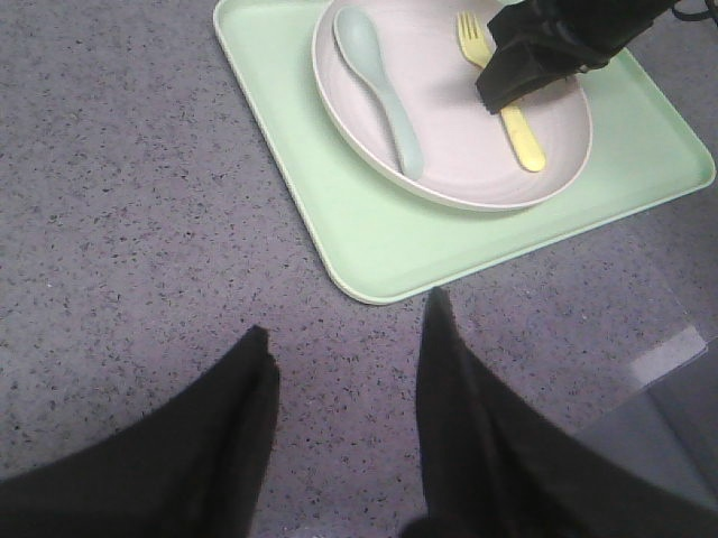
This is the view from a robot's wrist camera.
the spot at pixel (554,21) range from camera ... 36.0 centimetres
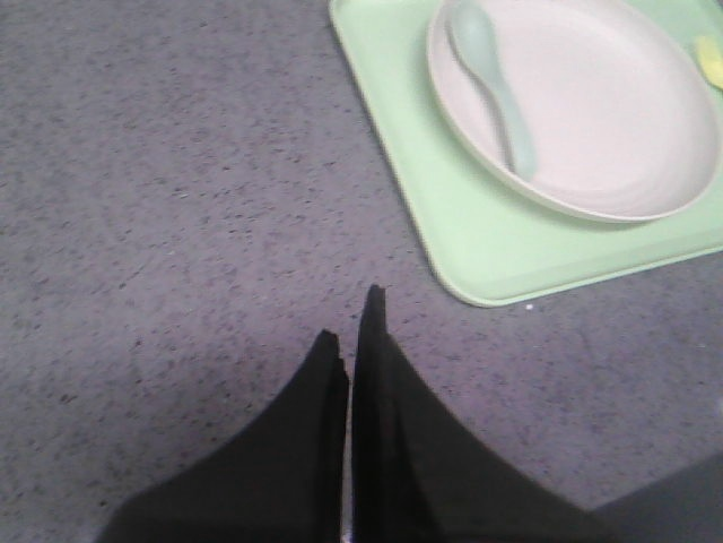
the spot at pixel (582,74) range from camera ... 44.1 centimetres
